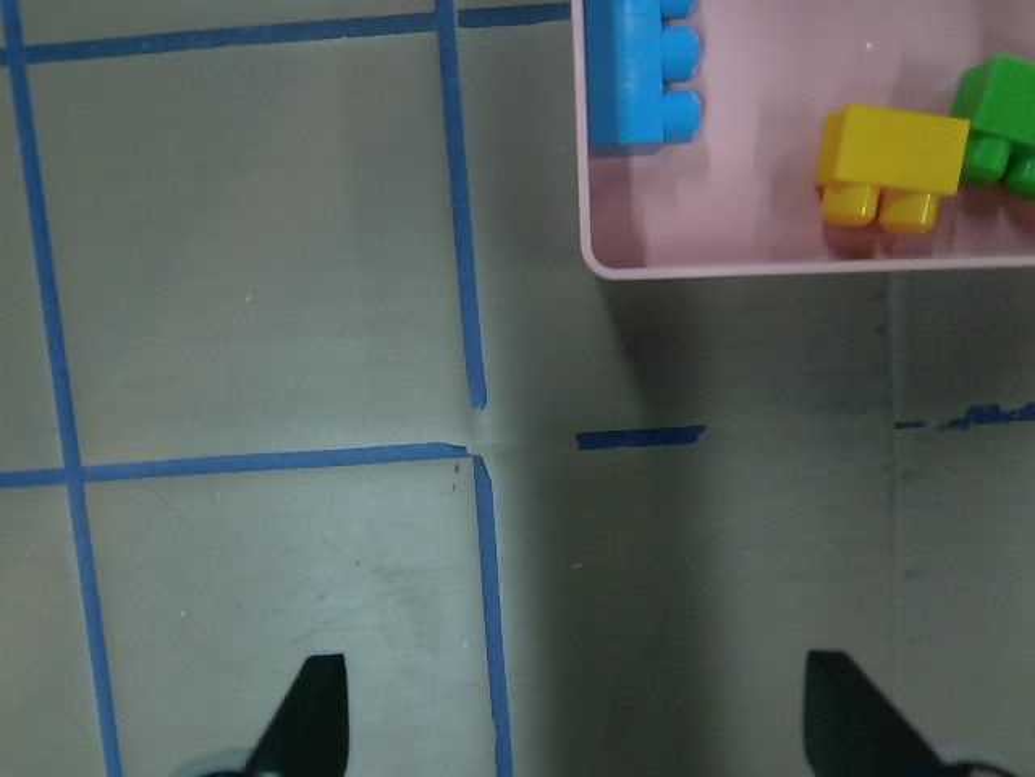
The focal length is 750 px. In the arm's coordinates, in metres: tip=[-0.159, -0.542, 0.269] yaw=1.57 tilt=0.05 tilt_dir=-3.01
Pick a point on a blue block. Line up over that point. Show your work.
Blue block: at (637, 55)
Where the gripper would land: (550, 458)
Error right in the image ≈ 0.049 m
Error up in the image ≈ 0.212 m
Image right, in the arm's axes = (cos(yaw), sin(yaw)) = (cos(1.57), sin(1.57)) = (0.001, 1.000)
Image up, in the arm's axes = (-sin(yaw), cos(yaw)) = (-1.000, 0.001)
Move = error right · image right + error up · image up = 0.049 · (0.001, 1.000) + 0.212 · (-1.000, 0.001) = (-0.212, 0.049) m
Target = tip + move = (-0.159, -0.542) + (-0.212, 0.049) = (-0.371, -0.493) m
Length of the move = √((-0.212)² + 0.049²) = 0.218 m
Lined up to begin with (within 0.02 m)? 0.218 ≥ 0.02, so no
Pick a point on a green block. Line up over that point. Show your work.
Green block: at (996, 89)
Where the gripper would land: (550, 458)
Error right in the image ≈ 0.231 m
Error up in the image ≈ 0.190 m
Image right, in the arm's axes = (cos(yaw), sin(yaw)) = (cos(1.57), sin(1.57)) = (0.001, 1.000)
Image up, in the arm's axes = (-sin(yaw), cos(yaw)) = (-1.000, 0.001)
Move = error right · image right + error up · image up = 0.231 · (0.001, 1.000) + 0.190 · (-1.000, 0.001) = (-0.190, 0.231) m
Target = tip + move = (-0.159, -0.542) + (-0.190, 0.231) = (-0.349, -0.311) m
Length of the move = √((-0.190)² + 0.231²) = 0.299 m
Lined up to begin with (within 0.02 m)? 0.299 ≥ 0.02, so no
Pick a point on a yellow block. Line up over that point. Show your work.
Yellow block: at (899, 157)
Where the gripper would land: (550, 458)
Error right in the image ≈ 0.182 m
Error up in the image ≈ 0.158 m
Image right, in the arm's axes = (cos(yaw), sin(yaw)) = (cos(1.57), sin(1.57)) = (0.001, 1.000)
Image up, in the arm's axes = (-sin(yaw), cos(yaw)) = (-1.000, 0.001)
Move = error right · image right + error up · image up = 0.182 · (0.001, 1.000) + 0.158 · (-1.000, 0.001) = (-0.158, 0.182) m
Target = tip + move = (-0.159, -0.542) + (-0.158, 0.182) = (-0.317, -0.360) m
Length of the move = √((-0.158)² + 0.182²) = 0.241 m
Lined up to begin with (within 0.02 m)? 0.241 ≥ 0.02, so no
